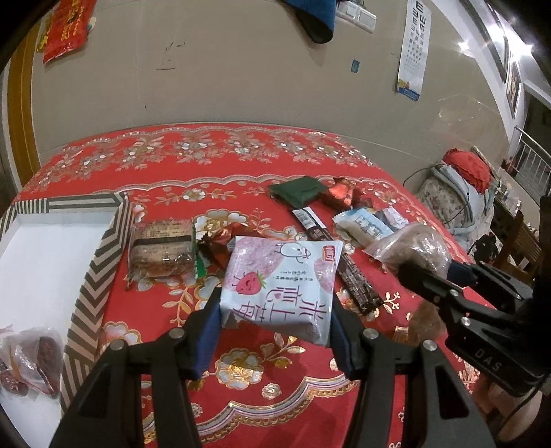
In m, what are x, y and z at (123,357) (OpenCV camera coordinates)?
(-0.055, 0.045, 0.055)

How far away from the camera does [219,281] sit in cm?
16.2

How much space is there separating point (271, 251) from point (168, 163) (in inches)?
10.34

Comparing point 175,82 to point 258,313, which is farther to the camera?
point 175,82

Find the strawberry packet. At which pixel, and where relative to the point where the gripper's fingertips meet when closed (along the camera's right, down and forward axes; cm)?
[281, 283], offset (0.5, -1.2, -2.6)

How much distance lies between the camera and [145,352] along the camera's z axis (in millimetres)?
64

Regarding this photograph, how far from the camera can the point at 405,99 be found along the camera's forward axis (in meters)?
0.606

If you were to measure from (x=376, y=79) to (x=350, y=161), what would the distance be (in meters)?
0.436

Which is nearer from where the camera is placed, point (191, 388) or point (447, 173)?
point (191, 388)

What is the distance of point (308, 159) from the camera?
0.389 meters

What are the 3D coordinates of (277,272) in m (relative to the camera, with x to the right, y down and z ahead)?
(0.003, 0.018, 0.109)

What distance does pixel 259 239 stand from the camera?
0.403ft

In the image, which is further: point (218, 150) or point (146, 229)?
point (218, 150)

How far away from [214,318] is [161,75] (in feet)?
1.889

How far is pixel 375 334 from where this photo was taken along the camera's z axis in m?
0.073

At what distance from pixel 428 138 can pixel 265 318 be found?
3.988ft

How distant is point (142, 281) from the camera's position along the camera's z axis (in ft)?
0.472

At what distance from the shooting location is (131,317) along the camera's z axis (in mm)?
120

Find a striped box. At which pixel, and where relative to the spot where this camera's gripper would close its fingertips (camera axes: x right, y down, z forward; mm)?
(103, 248), offset (-122, -27, -13)
